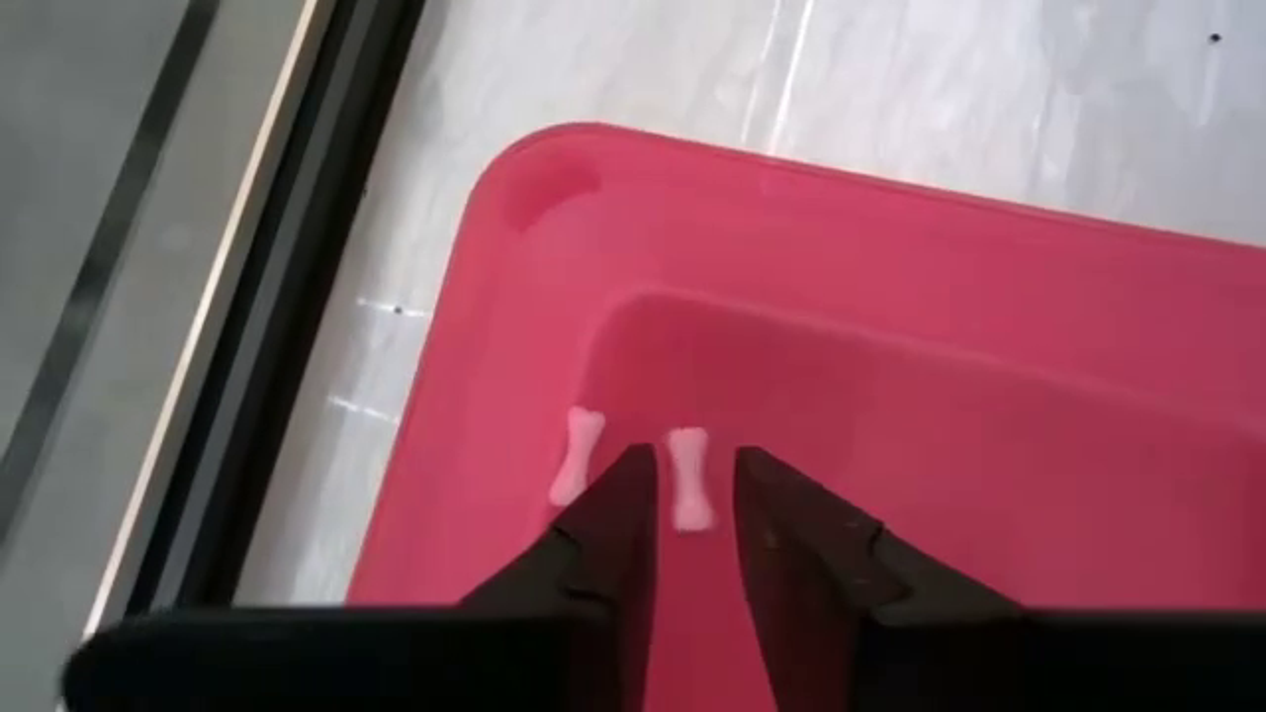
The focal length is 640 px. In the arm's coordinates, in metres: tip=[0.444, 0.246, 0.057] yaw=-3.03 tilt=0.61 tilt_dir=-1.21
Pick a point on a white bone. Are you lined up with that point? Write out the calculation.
White bone: pixel (687, 438)
Where the gripper would land if lowered straight down: (714, 486)
Offset right in the image ≈ -0.007 m
Offset up in the image ≈ 0.012 m
Image right, in the arm's axes = (cos(yaw), sin(yaw)) = (cos(-3.03), sin(-3.03)) = (-0.994, -0.111)
Image up, in the arm's axes = (-sin(yaw), cos(yaw)) = (0.111, -0.994)
Move = offset right × image right + offset up × image up = -0.007 × (-0.994, -0.111) + 0.012 × (0.111, -0.994) = (0.008, -0.011) m
New position = tip + move = (0.444, 0.246) + (0.008, -0.011) = (0.452, 0.235) m
Length of the move = √(0.008² + (-0.011)²) = 0.014 m
Lined up (within 0.02 m)? 0.014 < 0.02, so yes
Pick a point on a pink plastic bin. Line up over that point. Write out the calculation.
Pink plastic bin: pixel (986, 356)
Where the gripper would land if lowered straight down: (714, 486)
Offset right in the image ≈ 0.065 m
Offset up in the image ≈ 0.029 m
Image right, in the arm's axes = (cos(yaw), sin(yaw)) = (cos(-3.03), sin(-3.03)) = (-0.994, -0.111)
Image up, in the arm's axes = (-sin(yaw), cos(yaw)) = (0.111, -0.994)
Move = offset right × image right + offset up × image up = 0.065 × (-0.994, -0.111) + 0.029 × (0.111, -0.994) = (-0.061, -0.036) m
New position = tip + move = (0.444, 0.246) + (-0.061, -0.036) = (0.383, 0.210) m
Length of the move = √((-0.061)² + (-0.036)²) = 0.071 m
Lined up before the move (within 0.02 m)? 0.071 ≥ 0.02, so no
